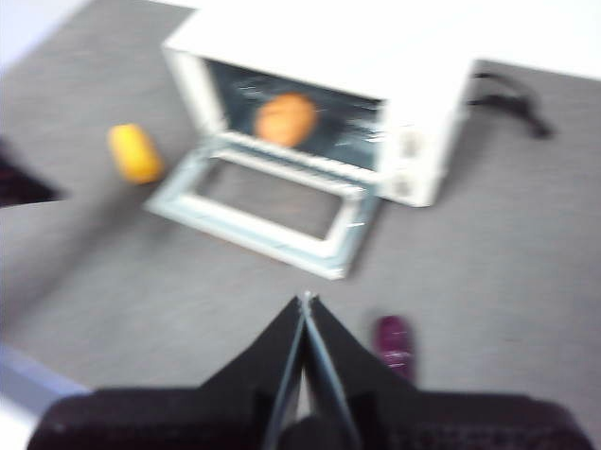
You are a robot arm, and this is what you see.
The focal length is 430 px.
Camera-to-spot at (x=303, y=50) range? The spot at (x=303, y=50) sits about 522 mm away.
What's the front-to-back distance from the oven seen at (x=415, y=112) to the spot at (x=503, y=292), relative to the camera? 73 mm, approximately.
How far from the camera would you say the spot at (x=142, y=264) is? I'd estimate 607 mm.
I need the actual distance from the spot at (x=490, y=368) to the oven seen at (x=415, y=112), not the on-screen one. I'd say 306 mm.
From the spot at (x=214, y=329), how far is the spot at (x=503, y=292)? My estimate is 371 mm.
Check if the spot at (x=486, y=428) is closer to camera than the spot at (x=490, y=368). (Y/N) Y.
How far does the camera sit from the spot at (x=374, y=374)? About 85 mm from the camera.
